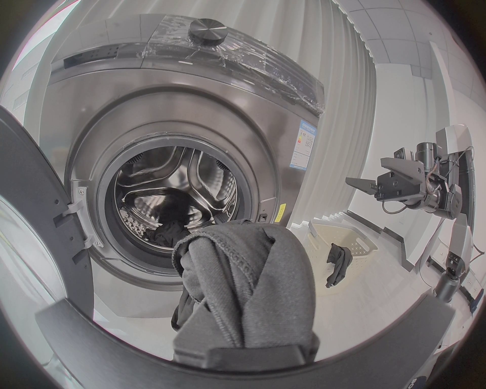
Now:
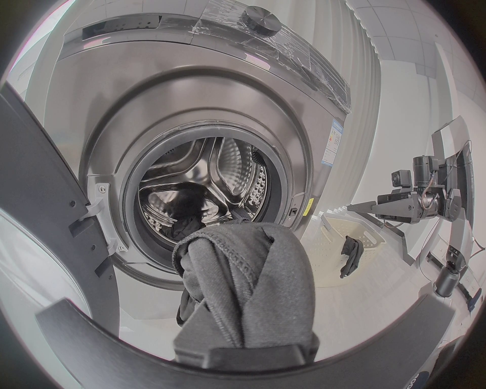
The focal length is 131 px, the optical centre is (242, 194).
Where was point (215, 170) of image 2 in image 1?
[195, 177]
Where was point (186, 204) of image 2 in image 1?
[171, 209]
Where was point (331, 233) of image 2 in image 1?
[317, 240]
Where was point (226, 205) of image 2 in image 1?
[209, 211]
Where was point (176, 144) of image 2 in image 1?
[135, 156]
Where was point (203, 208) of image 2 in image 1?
[189, 213]
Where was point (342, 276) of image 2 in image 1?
[328, 286]
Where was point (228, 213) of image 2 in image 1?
[211, 218]
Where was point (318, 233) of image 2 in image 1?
[305, 239]
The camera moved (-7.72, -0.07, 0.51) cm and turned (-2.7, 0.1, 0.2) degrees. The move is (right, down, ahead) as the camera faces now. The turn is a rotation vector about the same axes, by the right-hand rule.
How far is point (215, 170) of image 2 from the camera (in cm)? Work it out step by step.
Match in image 1: (195, 177)
Lens distortion: small
Without the rotation = (195, 177) rotated by (2.7, -0.1, -0.2) degrees = (194, 171)
Parallax in x = 194 - 215 = -21 px
Pixels from centre = 194 - 242 = -48 px
Depth = (focal length · move right - pixels from centre · move ahead) / parallax = (131 · (-7.72) - (-48) · 0.51) / (-21) = (-1011.32 - (-24.48)) / (-21) = -986.84 / (-21) = 47.0 cm
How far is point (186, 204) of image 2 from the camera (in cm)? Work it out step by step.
Match in image 1: (171, 209)
Lens distortion: too large to triangulate
Estimated depth ≈ 51.8 cm
